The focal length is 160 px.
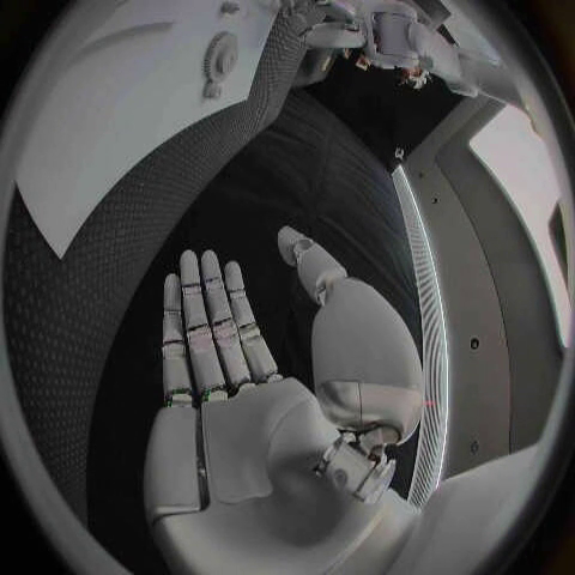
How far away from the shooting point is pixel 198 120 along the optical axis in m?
0.173

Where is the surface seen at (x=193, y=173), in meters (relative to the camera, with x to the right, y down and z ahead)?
(-0.170, -0.173, 0.249)

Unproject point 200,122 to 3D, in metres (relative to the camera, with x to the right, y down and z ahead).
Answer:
(-0.129, -0.205, 0.182)

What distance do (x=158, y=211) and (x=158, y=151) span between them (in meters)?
0.086

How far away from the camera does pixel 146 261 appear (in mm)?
221

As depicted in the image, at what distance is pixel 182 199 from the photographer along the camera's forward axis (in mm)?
260

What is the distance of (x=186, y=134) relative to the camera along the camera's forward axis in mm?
168

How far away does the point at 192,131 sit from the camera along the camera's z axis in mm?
176

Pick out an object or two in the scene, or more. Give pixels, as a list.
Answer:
- board (133, 120)

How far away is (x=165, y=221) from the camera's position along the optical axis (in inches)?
9.21

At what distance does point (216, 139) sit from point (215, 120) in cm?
4.8

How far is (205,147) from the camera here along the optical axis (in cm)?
24.0

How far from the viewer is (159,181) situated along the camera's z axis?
0.555 ft
